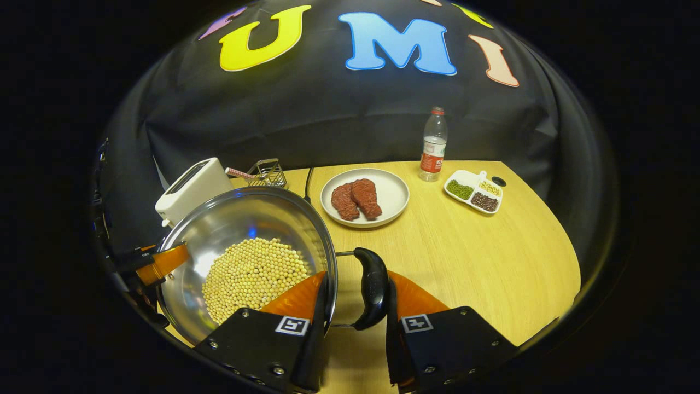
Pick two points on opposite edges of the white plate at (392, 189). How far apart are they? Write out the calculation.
Actual size ≈ 20.3 cm
Opposite edges: (320, 198), (408, 198)
Apparent size = 408 - 320 = 88 px
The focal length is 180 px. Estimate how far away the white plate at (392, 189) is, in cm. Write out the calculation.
Distance = focal length · actual size / apparent size = 180 · 20.3 / 88 = 41.5 cm
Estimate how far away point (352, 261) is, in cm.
28.9
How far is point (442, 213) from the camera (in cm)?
35.8
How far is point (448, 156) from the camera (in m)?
0.53
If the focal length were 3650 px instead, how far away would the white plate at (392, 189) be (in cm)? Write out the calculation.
Distance = focal length · actual size / apparent size = 3650 · 20.3 / 88 = 842.0 cm
